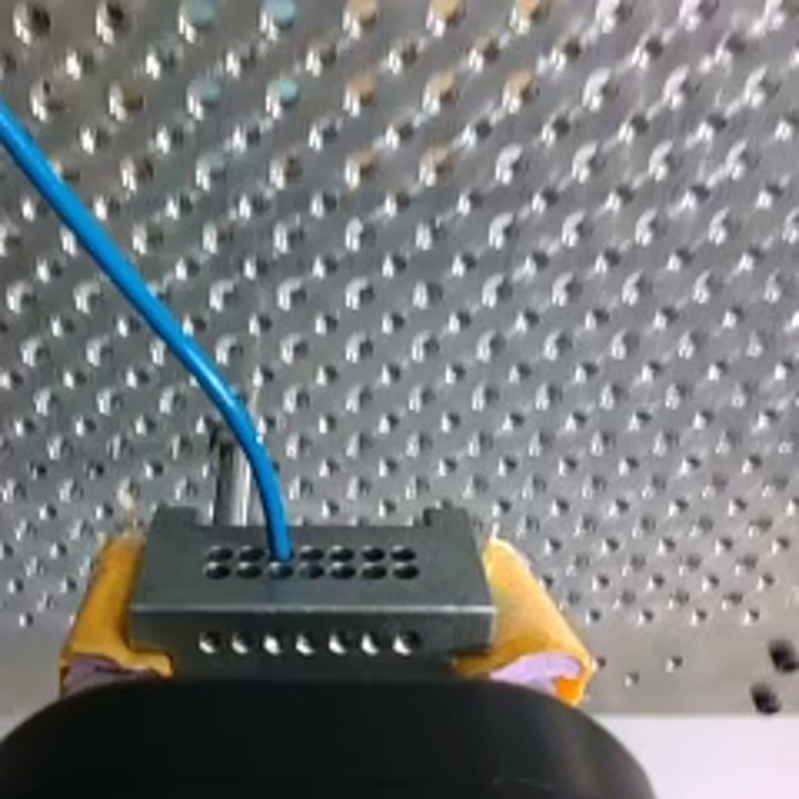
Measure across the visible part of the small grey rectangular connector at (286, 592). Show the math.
True size: about 4.3 cm
Opposite edges: (134, 592), (491, 592)
Apparent size = 491 - 134 = 357 px
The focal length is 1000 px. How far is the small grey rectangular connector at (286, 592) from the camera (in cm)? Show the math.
Depth = focal length * true size / apparent size = 1000 * 4.3 / 357 = 12.0 cm
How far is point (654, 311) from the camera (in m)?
0.296
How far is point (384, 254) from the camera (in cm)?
28.5
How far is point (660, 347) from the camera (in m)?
0.304
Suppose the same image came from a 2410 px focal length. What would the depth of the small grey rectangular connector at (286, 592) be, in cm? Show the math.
Depth = focal length * true size / apparent size = 2410 * 4.3 / 357 = 29.0 cm
